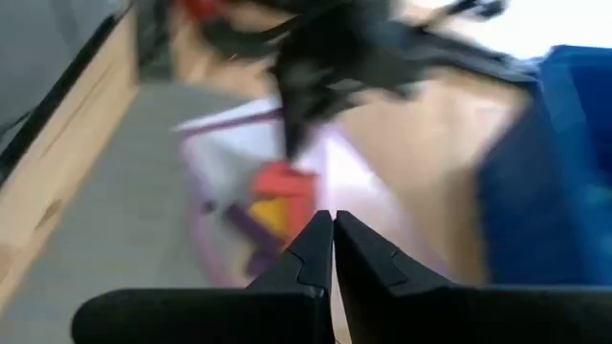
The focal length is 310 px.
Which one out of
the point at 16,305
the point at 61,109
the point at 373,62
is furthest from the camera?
the point at 61,109

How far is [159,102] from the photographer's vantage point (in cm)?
41.4

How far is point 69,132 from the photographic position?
36.9cm

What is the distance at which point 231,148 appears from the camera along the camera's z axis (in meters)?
0.408

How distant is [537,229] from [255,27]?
0.488 meters

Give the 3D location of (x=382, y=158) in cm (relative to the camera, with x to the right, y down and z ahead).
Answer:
(11.1, -2.2, 45.7)

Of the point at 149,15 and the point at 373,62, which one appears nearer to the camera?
the point at 373,62

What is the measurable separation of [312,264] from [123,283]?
0.322 metres

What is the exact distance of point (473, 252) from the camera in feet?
1.378

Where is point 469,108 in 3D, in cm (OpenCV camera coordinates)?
(28.7, -11.4, 54.5)

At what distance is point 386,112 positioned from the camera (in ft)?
1.640

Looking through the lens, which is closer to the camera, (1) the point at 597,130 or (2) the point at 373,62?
(2) the point at 373,62

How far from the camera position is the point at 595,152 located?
17.17 inches

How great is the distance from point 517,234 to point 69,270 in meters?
0.477

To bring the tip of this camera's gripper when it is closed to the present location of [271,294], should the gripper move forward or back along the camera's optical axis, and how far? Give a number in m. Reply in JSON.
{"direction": "back", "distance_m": 0.074}

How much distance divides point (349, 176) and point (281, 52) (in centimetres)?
23.1

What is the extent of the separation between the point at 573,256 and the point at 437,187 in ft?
0.668

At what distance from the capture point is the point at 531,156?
13.18 inches

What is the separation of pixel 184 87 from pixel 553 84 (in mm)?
434

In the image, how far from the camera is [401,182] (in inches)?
17.52

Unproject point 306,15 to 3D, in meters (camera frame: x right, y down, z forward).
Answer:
(0.000, -0.107, 0.211)

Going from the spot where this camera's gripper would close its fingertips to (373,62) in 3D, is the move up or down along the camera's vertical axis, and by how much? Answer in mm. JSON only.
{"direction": "up", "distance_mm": 87}

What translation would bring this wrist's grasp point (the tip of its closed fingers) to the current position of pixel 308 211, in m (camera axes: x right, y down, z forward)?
(-0.008, 0.026, 0.254)

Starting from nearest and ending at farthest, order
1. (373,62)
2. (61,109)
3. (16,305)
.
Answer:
(373,62) < (16,305) < (61,109)

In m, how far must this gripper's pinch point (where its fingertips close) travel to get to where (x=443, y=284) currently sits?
0.052

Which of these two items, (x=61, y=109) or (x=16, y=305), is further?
(x=61, y=109)

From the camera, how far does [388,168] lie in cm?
45.1
